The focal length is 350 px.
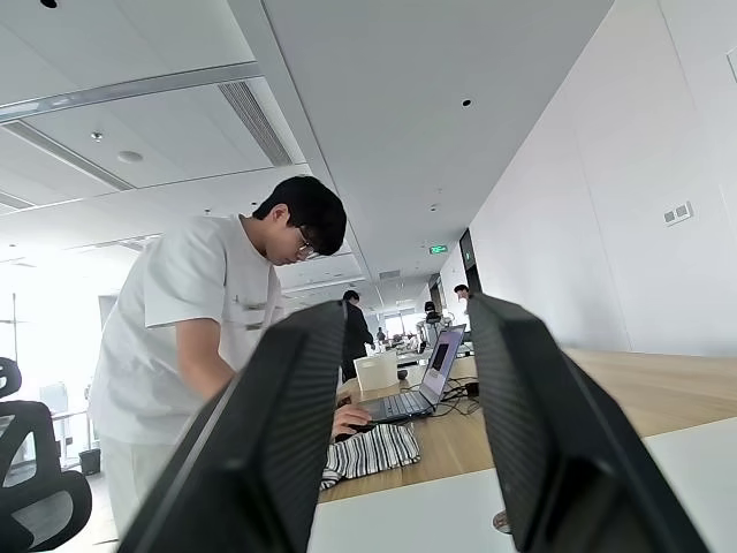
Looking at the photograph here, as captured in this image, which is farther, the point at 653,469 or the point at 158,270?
the point at 158,270

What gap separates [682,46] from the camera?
119.2 cm

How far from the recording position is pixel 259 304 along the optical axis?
33.90 inches

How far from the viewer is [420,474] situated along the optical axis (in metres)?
0.56

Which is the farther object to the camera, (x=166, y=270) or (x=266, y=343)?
(x=166, y=270)

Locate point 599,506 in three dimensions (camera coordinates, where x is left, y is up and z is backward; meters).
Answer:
(-0.031, -0.030, -0.049)

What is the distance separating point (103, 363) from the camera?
0.76 m

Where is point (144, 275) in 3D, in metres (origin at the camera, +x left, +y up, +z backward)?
(0.513, 0.042, -0.754)

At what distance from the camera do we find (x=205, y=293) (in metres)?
0.74

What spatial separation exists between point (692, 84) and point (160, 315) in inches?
70.21

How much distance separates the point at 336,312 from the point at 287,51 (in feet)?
5.21

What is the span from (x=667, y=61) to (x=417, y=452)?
164.2cm

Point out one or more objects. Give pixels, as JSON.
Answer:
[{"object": "ceiling", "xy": [380, 104]}]

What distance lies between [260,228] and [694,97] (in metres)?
1.52

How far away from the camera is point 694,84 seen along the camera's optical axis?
118.2 centimetres

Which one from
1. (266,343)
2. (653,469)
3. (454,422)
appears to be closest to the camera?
(653,469)

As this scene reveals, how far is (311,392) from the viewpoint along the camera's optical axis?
74mm

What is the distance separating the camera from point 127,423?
723 mm
